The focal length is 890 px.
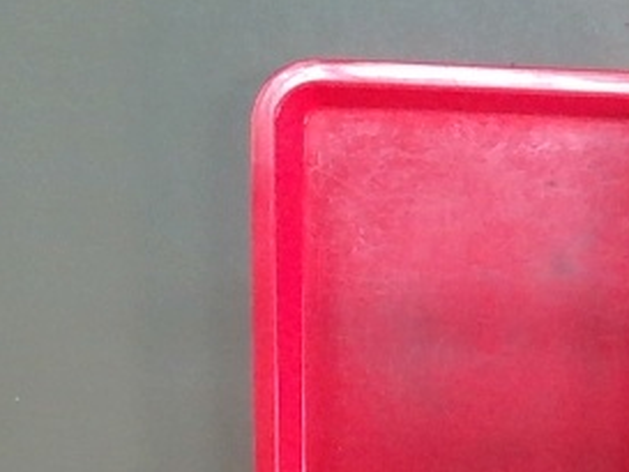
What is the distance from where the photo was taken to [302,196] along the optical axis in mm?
537

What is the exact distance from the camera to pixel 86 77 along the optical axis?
1.845ft

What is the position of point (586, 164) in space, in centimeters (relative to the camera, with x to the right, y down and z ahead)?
(15.5, -4.2, 50.3)

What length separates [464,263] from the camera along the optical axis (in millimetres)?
523

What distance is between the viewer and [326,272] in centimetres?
54.0

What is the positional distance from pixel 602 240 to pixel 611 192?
0.093 ft

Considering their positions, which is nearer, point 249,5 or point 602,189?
point 602,189

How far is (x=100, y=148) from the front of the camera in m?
0.56

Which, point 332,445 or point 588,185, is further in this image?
point 332,445

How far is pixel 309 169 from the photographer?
53.6cm

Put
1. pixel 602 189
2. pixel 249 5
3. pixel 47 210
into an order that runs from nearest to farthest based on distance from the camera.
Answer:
pixel 602 189 < pixel 249 5 < pixel 47 210

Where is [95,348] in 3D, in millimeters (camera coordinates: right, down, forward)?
(-132, 71, 578)

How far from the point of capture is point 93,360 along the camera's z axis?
0.58m

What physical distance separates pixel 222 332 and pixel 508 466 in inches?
7.60

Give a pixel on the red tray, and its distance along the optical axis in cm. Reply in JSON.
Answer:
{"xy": [266, 346], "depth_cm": 52.4}

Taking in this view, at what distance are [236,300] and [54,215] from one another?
0.391 ft

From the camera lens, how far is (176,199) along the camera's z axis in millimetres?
558

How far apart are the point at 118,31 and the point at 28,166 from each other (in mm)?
97
